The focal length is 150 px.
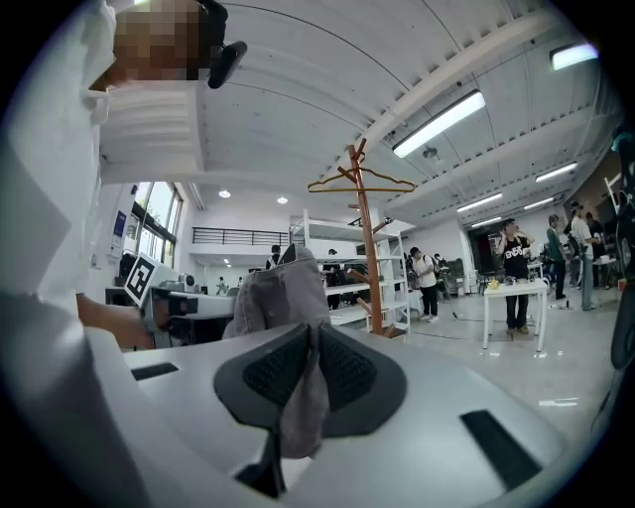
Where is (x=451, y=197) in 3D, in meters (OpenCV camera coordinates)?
(3.618, -1.450, 3.098)

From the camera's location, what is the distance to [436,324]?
2.403m

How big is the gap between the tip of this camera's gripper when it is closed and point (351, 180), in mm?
580

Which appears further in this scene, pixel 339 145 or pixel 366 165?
pixel 366 165

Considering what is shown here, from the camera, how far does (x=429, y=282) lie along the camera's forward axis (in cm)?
281.3

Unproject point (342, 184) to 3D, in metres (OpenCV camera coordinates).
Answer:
(0.503, -1.330, 2.769)

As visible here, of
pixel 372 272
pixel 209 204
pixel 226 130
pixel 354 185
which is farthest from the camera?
pixel 209 204

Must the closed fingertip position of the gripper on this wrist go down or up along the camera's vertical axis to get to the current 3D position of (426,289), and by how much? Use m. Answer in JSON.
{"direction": "down", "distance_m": 0.782}

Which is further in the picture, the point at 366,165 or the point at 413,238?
the point at 413,238

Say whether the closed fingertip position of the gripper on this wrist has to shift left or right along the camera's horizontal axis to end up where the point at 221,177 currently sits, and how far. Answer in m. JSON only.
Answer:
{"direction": "left", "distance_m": 1.410}

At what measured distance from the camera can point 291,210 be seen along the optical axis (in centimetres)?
747.5

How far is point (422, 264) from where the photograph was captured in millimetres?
2934

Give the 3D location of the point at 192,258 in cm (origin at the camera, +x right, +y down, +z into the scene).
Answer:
(-652.2, 34.4, 658.4)

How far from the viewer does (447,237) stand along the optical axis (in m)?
4.396

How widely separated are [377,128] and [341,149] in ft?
2.036

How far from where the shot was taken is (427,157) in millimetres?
1473

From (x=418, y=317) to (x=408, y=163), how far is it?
11.052 feet

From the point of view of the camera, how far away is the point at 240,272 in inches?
320.58

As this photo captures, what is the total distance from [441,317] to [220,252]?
8.942 metres

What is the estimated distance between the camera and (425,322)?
2.672 metres

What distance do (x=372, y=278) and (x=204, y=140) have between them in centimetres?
235.0

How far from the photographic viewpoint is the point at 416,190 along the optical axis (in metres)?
2.848

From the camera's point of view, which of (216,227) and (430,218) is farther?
(216,227)

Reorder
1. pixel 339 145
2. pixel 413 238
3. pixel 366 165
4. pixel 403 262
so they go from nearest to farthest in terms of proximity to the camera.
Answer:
pixel 339 145, pixel 366 165, pixel 403 262, pixel 413 238

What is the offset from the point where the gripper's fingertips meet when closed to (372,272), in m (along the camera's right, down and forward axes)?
(0.193, 0.015, 0.377)

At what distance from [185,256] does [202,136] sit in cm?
653.9

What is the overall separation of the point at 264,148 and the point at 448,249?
20.401ft
